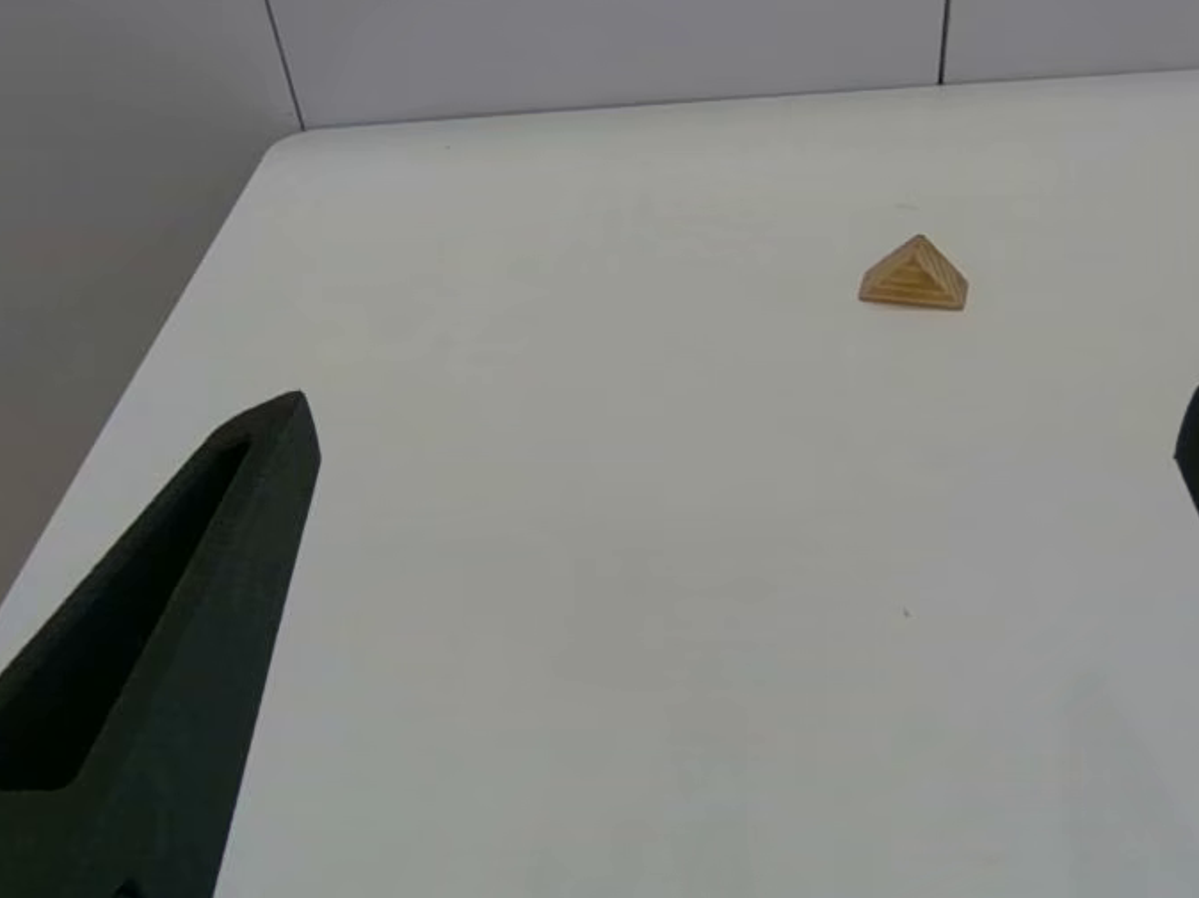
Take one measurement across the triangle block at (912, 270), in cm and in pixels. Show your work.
Actual size ≈ 4.1 cm
Opposite edges: (870, 267), (961, 274)
Size in pixels = sqrt((961 - 870)^2 + (274 - 267)^2) = 91 px
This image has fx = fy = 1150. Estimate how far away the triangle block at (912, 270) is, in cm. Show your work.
Distance = focal length * actual size / size in pixels = 1150 * 4.1 / 91 = 51.8 cm
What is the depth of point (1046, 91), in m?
0.696
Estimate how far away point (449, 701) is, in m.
0.368
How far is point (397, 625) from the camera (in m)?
0.394
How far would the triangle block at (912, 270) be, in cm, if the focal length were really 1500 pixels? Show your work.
Distance = focal length * actual size / size in pixels = 1500 * 4.1 / 91 = 67.6 cm
